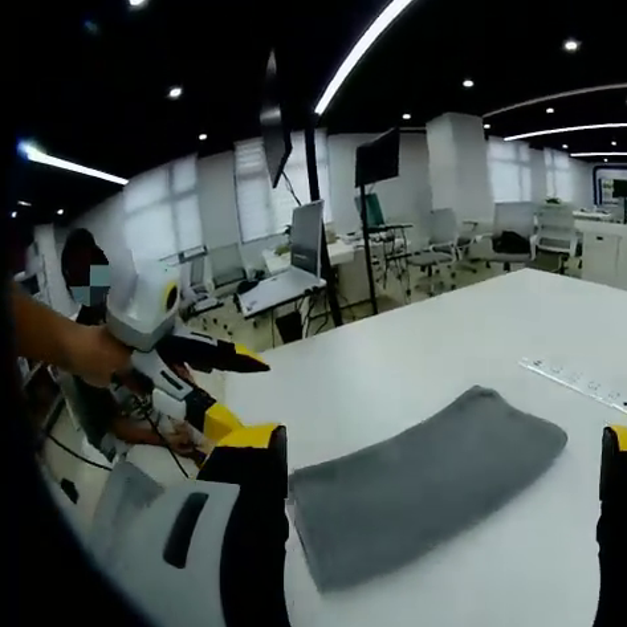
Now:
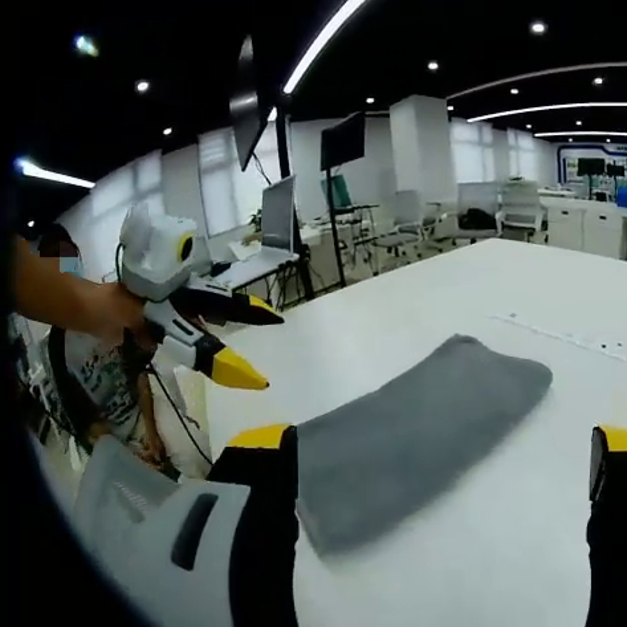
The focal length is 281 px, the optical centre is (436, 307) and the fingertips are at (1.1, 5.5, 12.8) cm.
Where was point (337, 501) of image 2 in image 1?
[340, 546]
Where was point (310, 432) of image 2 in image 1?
[315, 477]
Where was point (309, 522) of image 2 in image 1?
[311, 562]
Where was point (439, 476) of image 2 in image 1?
[444, 529]
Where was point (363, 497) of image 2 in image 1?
[367, 544]
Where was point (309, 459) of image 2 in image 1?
[312, 502]
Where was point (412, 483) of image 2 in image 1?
[416, 533]
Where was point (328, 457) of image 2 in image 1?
[332, 504]
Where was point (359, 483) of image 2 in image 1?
[362, 531]
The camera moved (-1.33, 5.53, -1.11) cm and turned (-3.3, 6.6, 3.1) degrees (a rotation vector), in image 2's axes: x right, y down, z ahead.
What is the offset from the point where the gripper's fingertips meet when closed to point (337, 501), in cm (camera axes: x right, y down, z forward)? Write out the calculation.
In image 1: (340, 546)
Lens distortion: too large to triangulate
Depth by eye ≈ 21.9 cm
Right of the camera ≈ -9.9 cm
Down from the camera ≈ 19.5 cm
Offset = (right, down, depth) − fingertips = (-9.9, 19.5, 21.9) − (1.1, 5.5, 12.8) = (-11.0, 14.0, 9.1) cm
Between the fingers? no
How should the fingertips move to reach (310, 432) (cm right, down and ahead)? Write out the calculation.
In image 1: (315, 477)
Lens distortion: too large to triangulate
Depth by eye ≈ 30.5 cm
Right of the camera ≈ -15.9 cm
Down from the camera ≈ 15.9 cm
Offset = (right, down, depth) − fingertips = (-15.9, 15.9, 30.5) − (1.1, 5.5, 12.8) = (-17.0, 10.4, 17.7) cm
Between the fingers? no
